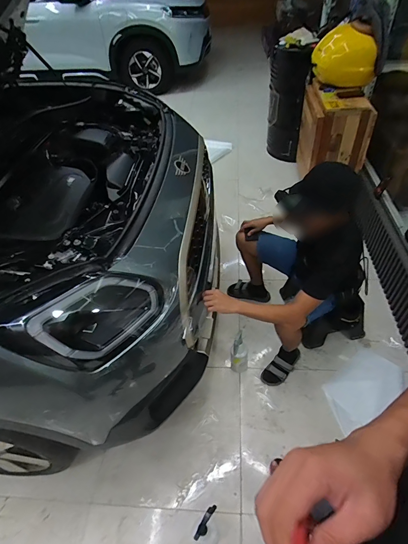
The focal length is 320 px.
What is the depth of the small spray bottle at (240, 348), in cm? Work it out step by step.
Edges: (239, 330), (239, 373)
Actual size ≈ 20.6 cm
Size in pixels = 373 - 330 = 43 px
Depth = focal length · actual size / size in pixels = 320 · 20.6 / 43 = 153.3 cm
